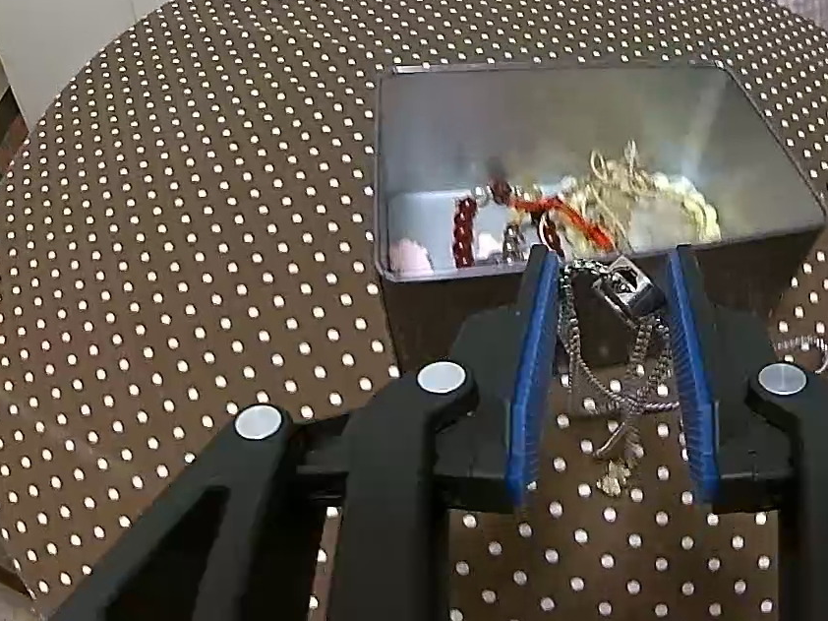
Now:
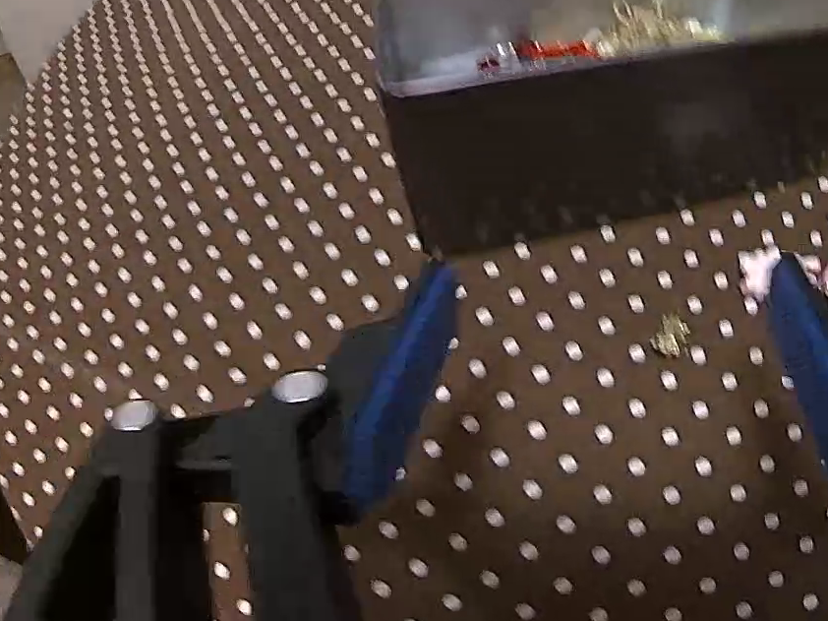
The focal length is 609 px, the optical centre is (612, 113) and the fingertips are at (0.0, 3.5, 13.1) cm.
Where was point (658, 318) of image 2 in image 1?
[604, 462]
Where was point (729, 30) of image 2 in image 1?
[695, 185]
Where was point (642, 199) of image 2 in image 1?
[600, 352]
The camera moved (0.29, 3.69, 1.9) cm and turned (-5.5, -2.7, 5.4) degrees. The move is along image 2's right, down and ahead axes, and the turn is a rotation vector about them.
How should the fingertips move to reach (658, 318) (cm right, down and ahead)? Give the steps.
In image 1: (604, 462)
Lens distortion: too large to triangulate
Depth by eye ≈ 16.7 cm
Right of the camera ≈ 1.3 cm
Down from the camera ≈ 5.9 cm
Offset = (right, down, depth) − fingertips = (1.3, 5.9, 16.7) − (0.0, 3.5, 13.1) = (1.3, 2.4, 3.6) cm
Would closing now pinch that exact spot? no
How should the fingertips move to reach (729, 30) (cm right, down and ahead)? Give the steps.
In image 1: (695, 185)
Lens distortion: small
With the camera's turn undone = (695, 185) rotated by (5.5, 2.7, -5.4) degrees = (728, 117)
Disparity in y = 117 − 30 = 87 px
Pixels from centre = 117 − 113 = 4 px
Depth = (focal length × move down − pixels from centre × move ahead) ÷ disparity = (609 × 3.69 − 4 × 1.9) ÷ 87 = (2247.21 − 7.6) ÷ 87 = 2239.61 ÷ 87 = 25.7 cm
Right of the camera = (x − centre x) × depth ÷ focal length = (729 − 612) × 25.7 ÷ 609 = 4.9 cm
Down from the camera = (y − centre y) × depth ÷ focal length = (30 − 113) × 25.7 ÷ 609 = -3.5 cm
Offset = (right, down, depth) − fingertips = (4.9, -3.5, 25.7) − (0.0, 3.5, 13.1) = (4.9, -7.0, 12.6) cm
Would closing now pinch that exact spot? no
